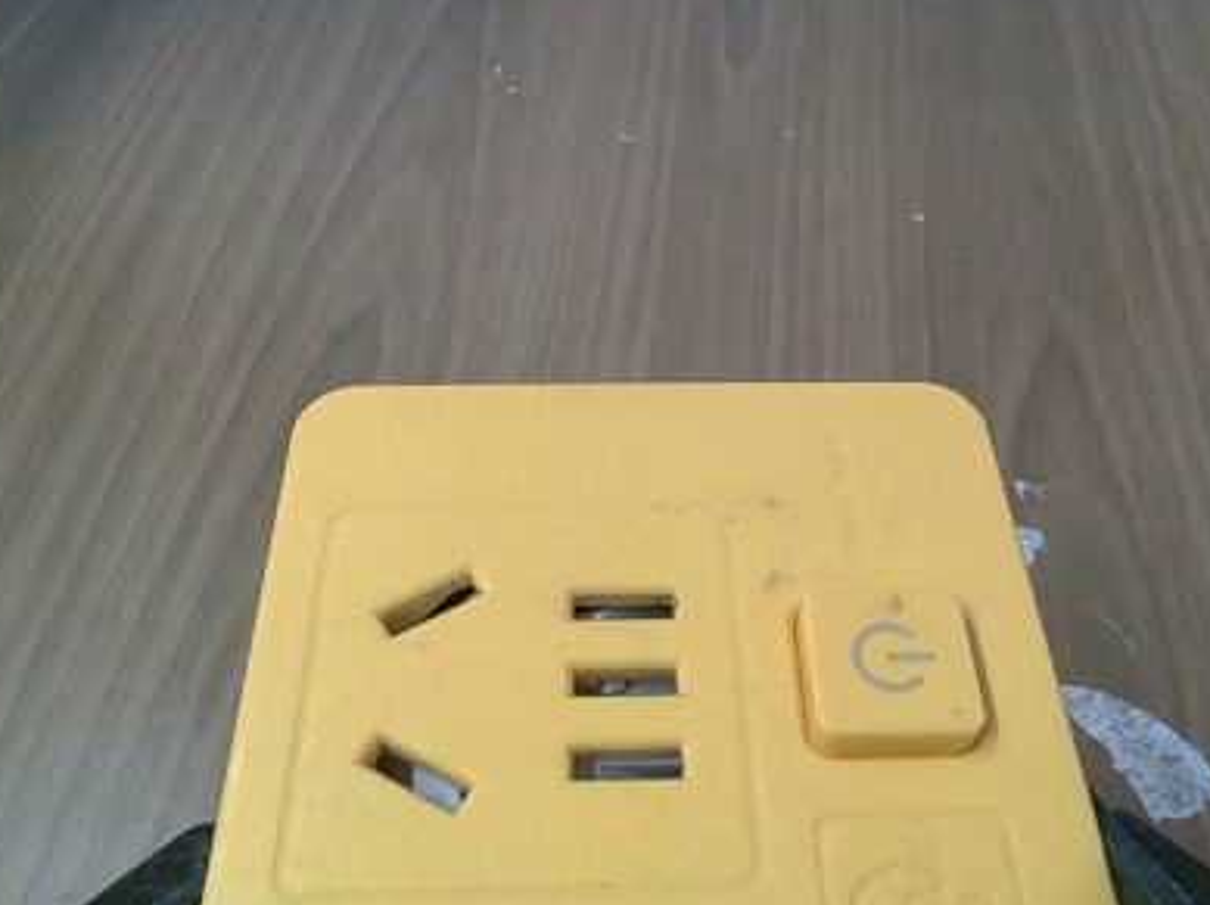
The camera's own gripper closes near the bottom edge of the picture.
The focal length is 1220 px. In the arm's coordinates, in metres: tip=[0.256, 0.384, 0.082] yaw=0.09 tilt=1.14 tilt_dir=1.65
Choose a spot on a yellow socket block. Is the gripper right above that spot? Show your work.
Yellow socket block: at (660, 859)
Going straight down, the gripper lands at: (661, 892)
Offset right in the picture: about 0.000 m
Offset up in the picture: about -0.005 m, ignoring height (the point only appears above the landing spot because of the viewpoint)
Picture right, in the arm's axes = (cos(yaw), sin(yaw)) = (cos(0.09), sin(0.09)) = (0.996, 0.090)
Picture up, in the arm's axes = (-sin(yaw), cos(yaw)) = (-0.090, 0.996)
Move = offset right * picture right + offset up * picture up = 0.000 * (0.996, 0.090) + (-0.005) * (-0.090, 0.996) = (0.000, -0.005) m
Goal = tip + move = (0.256, 0.384) + (0.000, -0.005) = (0.256, 0.379) m
Length of the move = sqrt(0.000^2 + (-0.005)^2) = 0.005 m
Lined up (within 0.02 m)? 0.005 < 0.02, so yes
